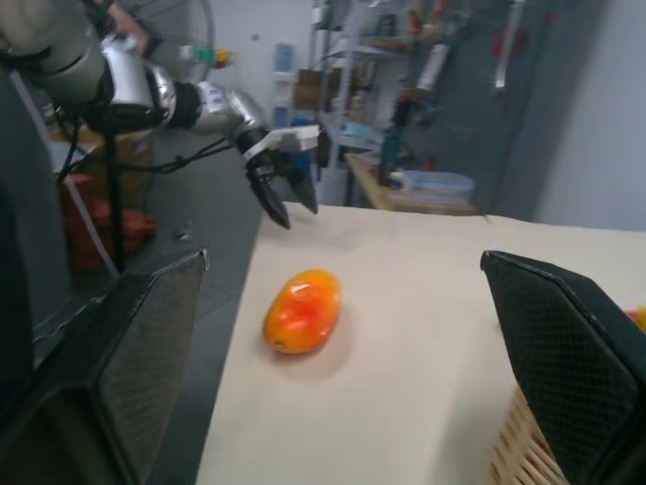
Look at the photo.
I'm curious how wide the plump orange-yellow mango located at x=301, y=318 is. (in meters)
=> Probably around 0.054 meters.
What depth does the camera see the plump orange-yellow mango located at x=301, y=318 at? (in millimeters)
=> The camera is 317 millimeters from the plump orange-yellow mango located at x=301, y=318.
